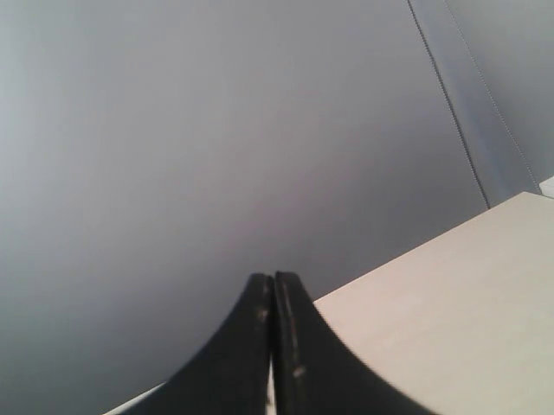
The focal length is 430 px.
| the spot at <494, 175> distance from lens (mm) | 1078 |
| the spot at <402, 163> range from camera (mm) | 1030 |
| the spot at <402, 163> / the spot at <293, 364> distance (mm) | 1006 |
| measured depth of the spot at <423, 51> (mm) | 1001 |
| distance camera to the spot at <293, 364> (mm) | 74 |
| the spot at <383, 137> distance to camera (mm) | 1011 |
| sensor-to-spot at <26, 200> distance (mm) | 896 |
